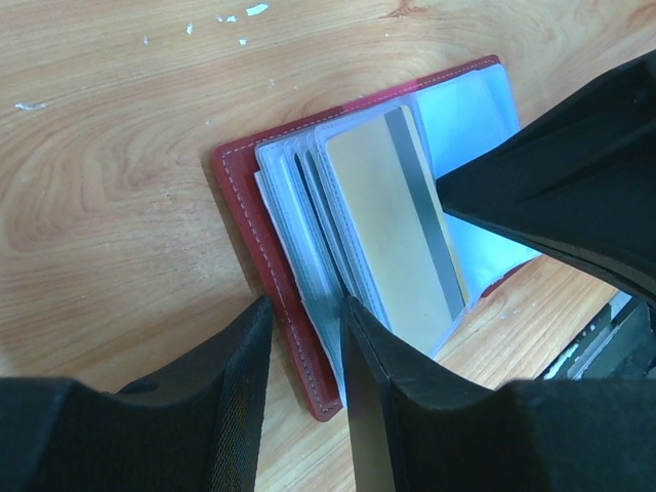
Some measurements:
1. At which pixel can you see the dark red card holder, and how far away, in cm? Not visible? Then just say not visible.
247,220, 14cm
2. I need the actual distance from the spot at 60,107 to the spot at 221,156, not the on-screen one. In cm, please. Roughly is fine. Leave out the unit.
5
